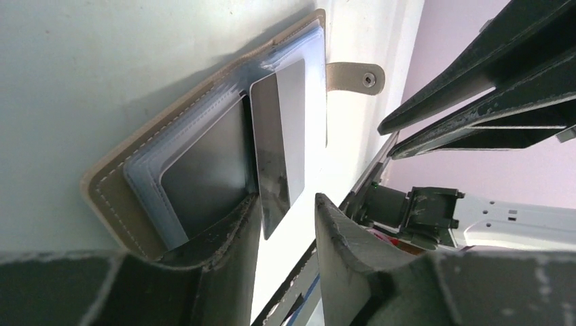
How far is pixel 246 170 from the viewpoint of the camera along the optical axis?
5.33 inches

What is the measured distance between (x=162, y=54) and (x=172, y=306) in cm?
7.8

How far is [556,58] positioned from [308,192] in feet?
0.593

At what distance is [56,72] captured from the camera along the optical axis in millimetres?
69

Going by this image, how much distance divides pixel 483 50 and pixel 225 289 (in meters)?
0.139

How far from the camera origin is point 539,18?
11.4 cm

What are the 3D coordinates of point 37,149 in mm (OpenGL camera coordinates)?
(-61, 4, -70)

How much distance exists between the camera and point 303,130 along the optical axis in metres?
0.179

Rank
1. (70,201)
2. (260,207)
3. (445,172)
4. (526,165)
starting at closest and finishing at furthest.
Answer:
(70,201)
(260,207)
(526,165)
(445,172)

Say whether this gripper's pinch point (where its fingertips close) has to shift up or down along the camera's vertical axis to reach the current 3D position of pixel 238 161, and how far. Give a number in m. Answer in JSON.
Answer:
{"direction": "up", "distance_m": 0.019}

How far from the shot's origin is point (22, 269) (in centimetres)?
3.3

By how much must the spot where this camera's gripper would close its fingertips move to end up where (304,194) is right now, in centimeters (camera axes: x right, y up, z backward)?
(1.4, -0.8, -10.1)

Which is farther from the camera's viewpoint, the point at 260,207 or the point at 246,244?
the point at 260,207

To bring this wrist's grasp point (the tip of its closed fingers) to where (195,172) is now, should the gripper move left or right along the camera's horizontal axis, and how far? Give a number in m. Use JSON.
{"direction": "left", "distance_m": 0.033}

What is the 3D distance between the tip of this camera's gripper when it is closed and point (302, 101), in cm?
5.7

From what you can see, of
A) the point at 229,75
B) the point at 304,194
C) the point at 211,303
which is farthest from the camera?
the point at 304,194

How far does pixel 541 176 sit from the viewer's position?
63.4 centimetres

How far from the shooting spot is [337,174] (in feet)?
1.088

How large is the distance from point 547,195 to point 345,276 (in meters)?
0.807

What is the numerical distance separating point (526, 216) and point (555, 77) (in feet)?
1.124

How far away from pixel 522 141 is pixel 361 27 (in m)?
0.166

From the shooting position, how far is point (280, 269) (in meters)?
0.248

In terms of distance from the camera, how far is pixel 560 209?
0.357 metres

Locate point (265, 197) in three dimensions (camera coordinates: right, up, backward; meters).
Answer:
(-0.013, -0.018, -0.155)

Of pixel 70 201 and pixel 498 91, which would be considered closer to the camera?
pixel 70 201

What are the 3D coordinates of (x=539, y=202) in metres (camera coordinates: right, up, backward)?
(0.567, -0.087, -0.655)

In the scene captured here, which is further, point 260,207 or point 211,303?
point 260,207
